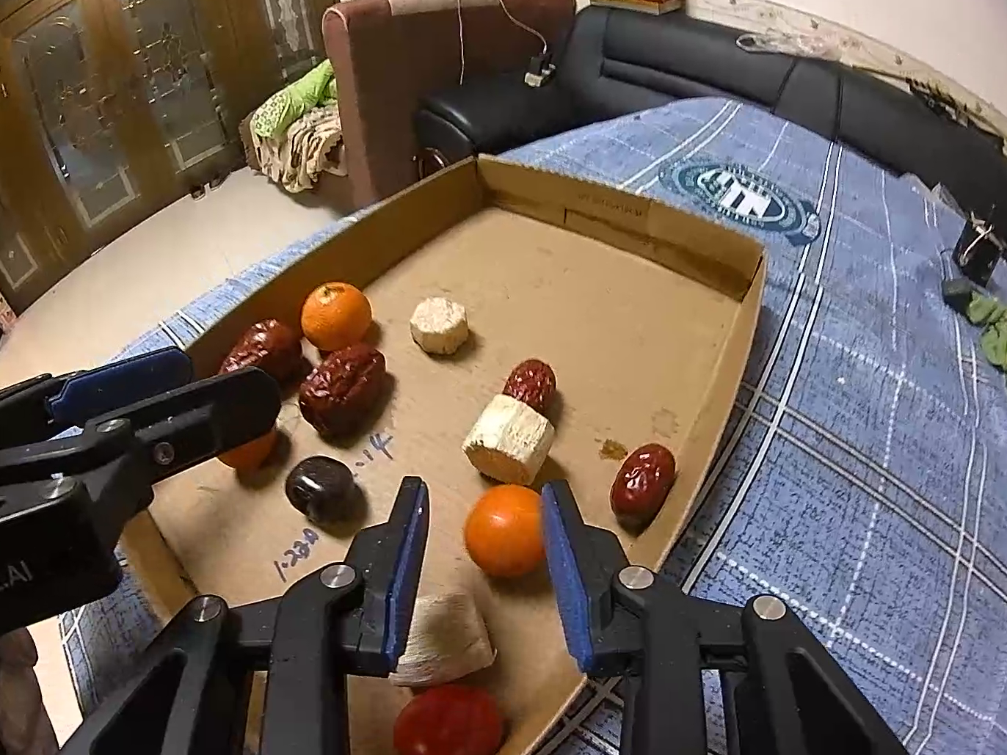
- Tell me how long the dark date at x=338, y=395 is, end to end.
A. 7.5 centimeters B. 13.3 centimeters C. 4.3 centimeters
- C.
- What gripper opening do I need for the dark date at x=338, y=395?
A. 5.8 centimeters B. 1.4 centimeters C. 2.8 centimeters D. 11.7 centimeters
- C.
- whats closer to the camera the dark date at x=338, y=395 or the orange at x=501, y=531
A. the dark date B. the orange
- B.
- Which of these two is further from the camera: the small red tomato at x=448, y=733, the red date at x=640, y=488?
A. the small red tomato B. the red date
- B.
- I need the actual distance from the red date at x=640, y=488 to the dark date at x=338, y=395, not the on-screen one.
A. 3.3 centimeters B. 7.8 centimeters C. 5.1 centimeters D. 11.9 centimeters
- D.
